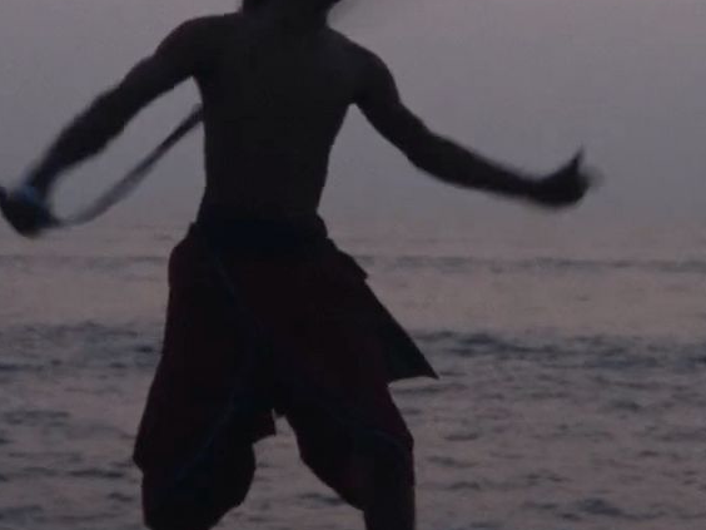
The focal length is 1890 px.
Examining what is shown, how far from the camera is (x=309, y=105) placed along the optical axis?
181 inches

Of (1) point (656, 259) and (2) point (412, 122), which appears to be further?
(1) point (656, 259)

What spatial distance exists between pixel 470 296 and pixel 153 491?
25.8m

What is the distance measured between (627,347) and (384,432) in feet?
62.9

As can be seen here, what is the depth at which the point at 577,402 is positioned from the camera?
18604 mm

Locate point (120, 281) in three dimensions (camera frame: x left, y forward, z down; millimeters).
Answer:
(3908, 31743, 274)

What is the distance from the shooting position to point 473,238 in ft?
143

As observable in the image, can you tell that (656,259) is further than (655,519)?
Yes

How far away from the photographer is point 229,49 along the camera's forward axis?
4.56 meters

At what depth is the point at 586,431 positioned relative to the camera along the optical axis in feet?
53.8

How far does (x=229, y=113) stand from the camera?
180 inches

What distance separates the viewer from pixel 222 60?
4561 millimetres

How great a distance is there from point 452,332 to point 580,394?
6.16m

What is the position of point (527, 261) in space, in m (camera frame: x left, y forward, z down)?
(-3.25, 35.48, -0.07)

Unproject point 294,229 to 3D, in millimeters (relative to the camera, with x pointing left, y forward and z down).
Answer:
(142, 4619, -86)

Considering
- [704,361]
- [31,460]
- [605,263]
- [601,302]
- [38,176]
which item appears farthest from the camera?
[605,263]

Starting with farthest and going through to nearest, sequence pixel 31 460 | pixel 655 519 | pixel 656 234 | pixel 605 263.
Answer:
1. pixel 656 234
2. pixel 605 263
3. pixel 31 460
4. pixel 655 519

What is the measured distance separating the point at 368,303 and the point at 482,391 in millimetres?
14789

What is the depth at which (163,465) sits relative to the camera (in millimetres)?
4579

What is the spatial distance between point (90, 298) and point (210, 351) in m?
24.5

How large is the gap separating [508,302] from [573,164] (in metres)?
24.5

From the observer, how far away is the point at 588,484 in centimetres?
1313

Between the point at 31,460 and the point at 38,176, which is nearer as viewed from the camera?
the point at 38,176
